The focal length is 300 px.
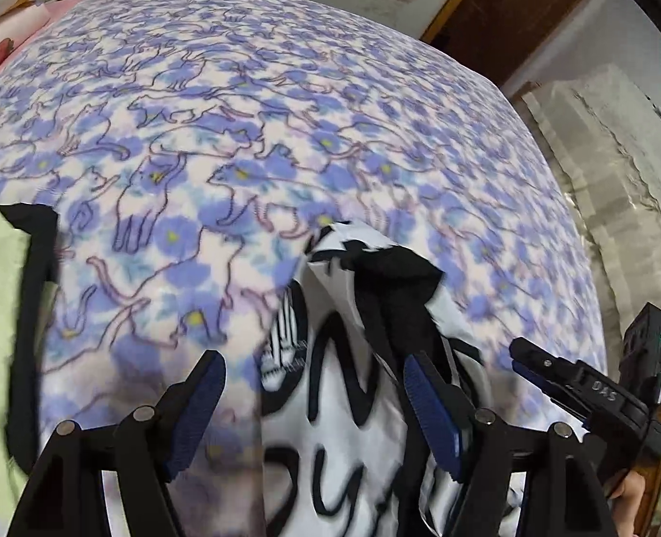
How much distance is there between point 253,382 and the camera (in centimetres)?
20.3

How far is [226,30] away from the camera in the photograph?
0.409m

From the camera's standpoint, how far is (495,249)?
1.247ft

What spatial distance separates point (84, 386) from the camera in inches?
5.89

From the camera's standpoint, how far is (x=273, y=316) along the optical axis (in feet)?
0.746

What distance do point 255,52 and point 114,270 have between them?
1.400 feet

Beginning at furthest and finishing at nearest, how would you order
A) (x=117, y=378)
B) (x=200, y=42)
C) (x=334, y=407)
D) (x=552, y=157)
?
(x=552, y=157)
(x=200, y=42)
(x=334, y=407)
(x=117, y=378)

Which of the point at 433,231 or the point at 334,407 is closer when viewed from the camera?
the point at 334,407

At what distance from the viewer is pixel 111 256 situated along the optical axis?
197 millimetres

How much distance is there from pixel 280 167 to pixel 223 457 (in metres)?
0.272

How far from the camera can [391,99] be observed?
45.8 centimetres

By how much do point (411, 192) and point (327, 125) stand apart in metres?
0.139

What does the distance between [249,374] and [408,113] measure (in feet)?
1.555

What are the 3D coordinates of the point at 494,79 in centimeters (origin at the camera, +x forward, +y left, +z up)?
(193.6, -149.1, 168.6)

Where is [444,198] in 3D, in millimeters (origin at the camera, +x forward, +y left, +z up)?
(382, -159, 97)

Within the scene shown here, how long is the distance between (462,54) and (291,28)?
7.010 ft

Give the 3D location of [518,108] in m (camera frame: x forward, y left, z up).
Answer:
(1.240, -1.077, 0.905)

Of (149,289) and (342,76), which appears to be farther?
(342,76)

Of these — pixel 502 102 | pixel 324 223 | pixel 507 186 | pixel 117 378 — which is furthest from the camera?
pixel 502 102

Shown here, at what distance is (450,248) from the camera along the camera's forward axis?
343mm

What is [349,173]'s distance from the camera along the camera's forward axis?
0.327 metres

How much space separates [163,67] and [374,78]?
37.3 cm
